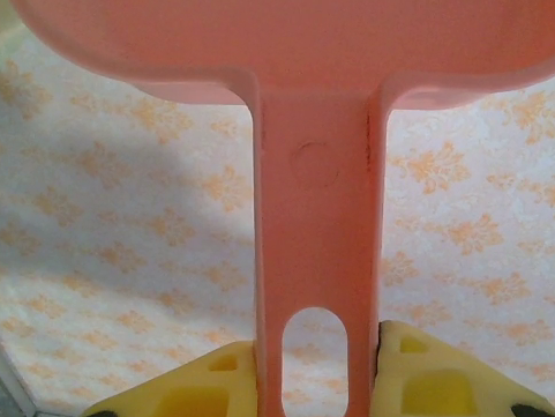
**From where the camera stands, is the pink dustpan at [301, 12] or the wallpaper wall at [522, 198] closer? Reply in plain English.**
The pink dustpan is nearer the lens.

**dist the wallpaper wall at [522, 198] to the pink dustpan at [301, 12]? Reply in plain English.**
~0.350 metres

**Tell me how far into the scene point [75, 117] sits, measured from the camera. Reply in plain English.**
Depth: 0.410 metres.

